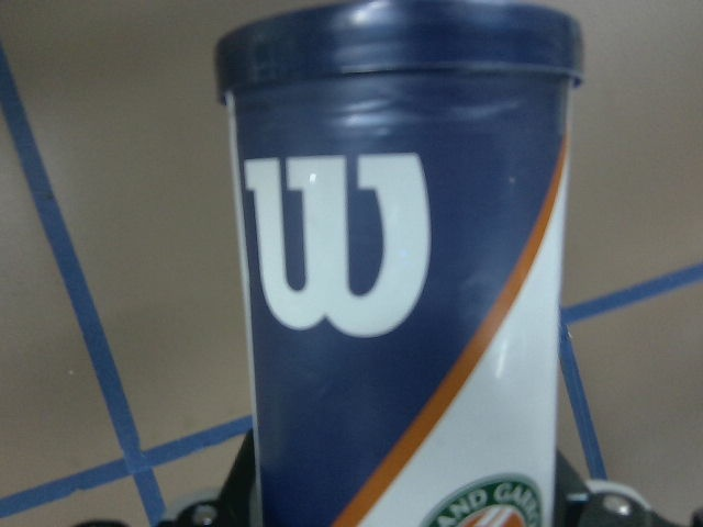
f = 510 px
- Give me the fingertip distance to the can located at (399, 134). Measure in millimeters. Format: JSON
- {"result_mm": 112}
